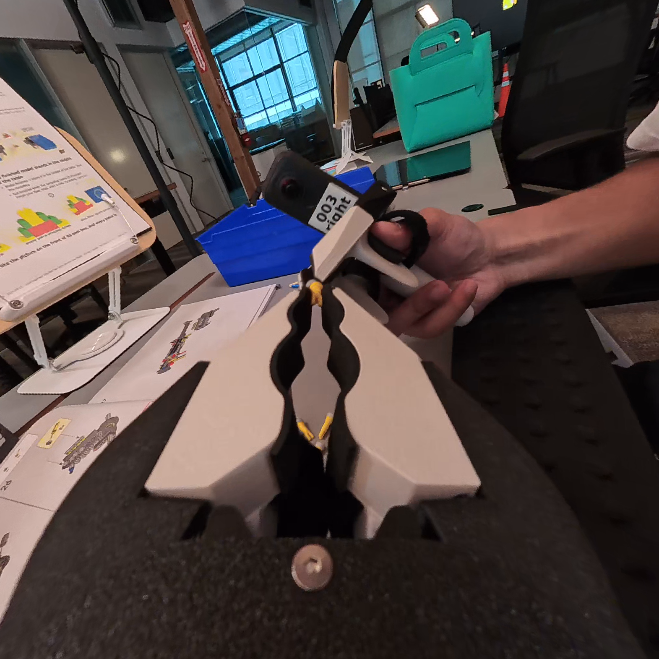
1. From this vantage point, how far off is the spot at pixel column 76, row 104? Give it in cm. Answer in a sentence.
In this image, the depth of the spot at pixel column 76, row 104 is roughly 376.6 centimeters.
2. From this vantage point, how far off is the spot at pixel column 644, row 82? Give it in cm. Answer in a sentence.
In this image, the depth of the spot at pixel column 644, row 82 is roughly 370.5 centimeters.
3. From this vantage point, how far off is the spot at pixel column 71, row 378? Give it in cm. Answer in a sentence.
In this image, the depth of the spot at pixel column 71, row 378 is roughly 49.1 centimeters.
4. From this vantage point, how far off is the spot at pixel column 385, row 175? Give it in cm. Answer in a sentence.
In this image, the depth of the spot at pixel column 385, row 175 is roughly 102.4 centimeters.
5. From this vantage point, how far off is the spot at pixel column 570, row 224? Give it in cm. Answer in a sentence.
In this image, the depth of the spot at pixel column 570, row 224 is roughly 28.7 centimeters.
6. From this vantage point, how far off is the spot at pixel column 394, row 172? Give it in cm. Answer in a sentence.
In this image, the depth of the spot at pixel column 394, row 172 is roughly 99.8 centimeters.
